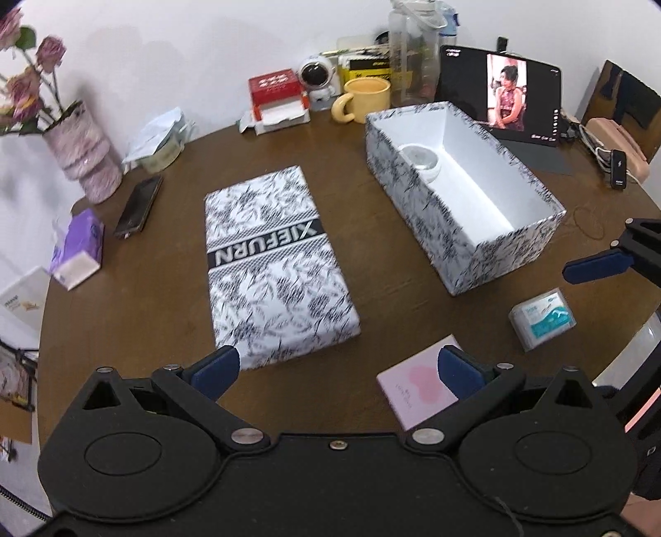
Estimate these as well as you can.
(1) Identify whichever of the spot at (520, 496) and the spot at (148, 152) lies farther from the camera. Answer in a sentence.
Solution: The spot at (148, 152) is deeper.
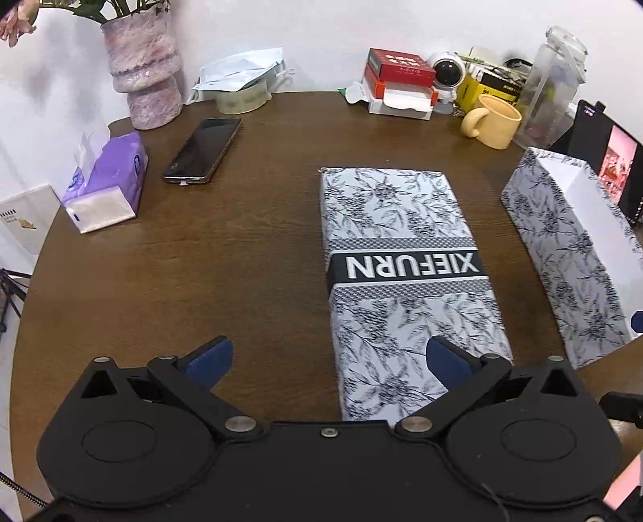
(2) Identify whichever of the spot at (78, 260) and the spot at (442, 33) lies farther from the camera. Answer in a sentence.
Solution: The spot at (442, 33) is deeper.
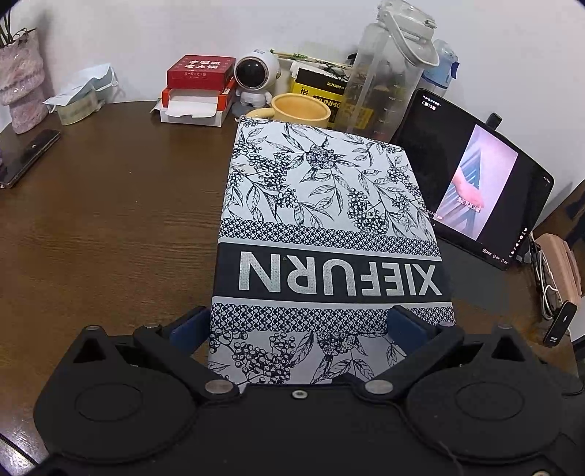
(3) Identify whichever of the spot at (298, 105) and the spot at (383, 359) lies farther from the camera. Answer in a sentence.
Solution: The spot at (298, 105) is deeper.
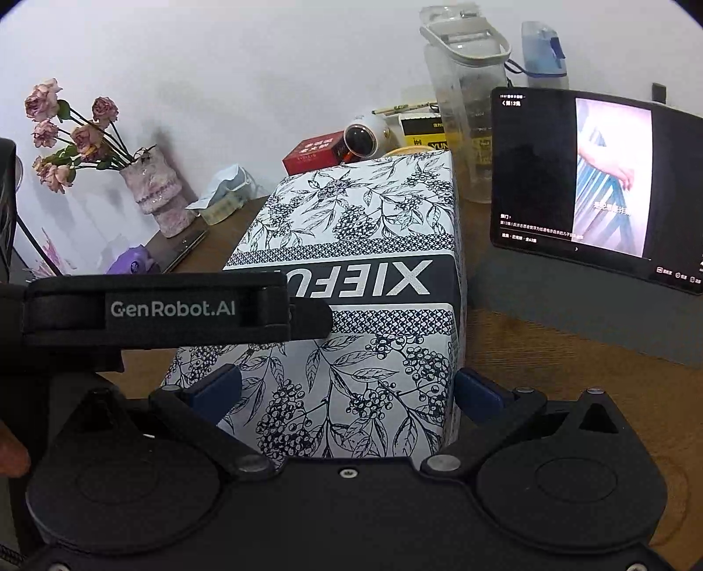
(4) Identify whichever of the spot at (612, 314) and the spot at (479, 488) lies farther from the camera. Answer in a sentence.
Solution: The spot at (612, 314) is deeper.
